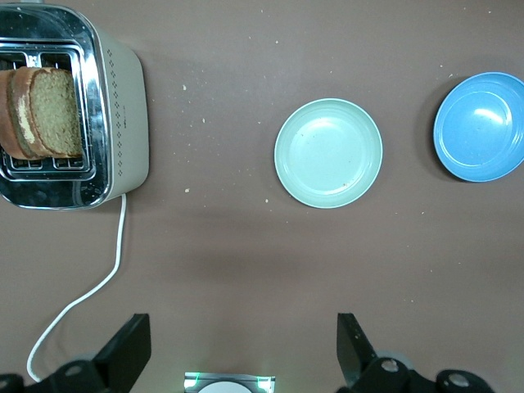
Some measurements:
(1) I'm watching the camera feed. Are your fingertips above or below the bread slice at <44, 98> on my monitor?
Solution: Below
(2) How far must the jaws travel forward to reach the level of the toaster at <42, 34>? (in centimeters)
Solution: 23.0 cm
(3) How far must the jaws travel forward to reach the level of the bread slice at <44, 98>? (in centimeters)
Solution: 21.7 cm
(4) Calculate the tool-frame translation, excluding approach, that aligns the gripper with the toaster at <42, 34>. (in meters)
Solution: Left by 0.253 m, up by 0.239 m
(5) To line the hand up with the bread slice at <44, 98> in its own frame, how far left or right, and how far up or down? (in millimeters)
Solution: Left by 247 mm, up by 162 mm
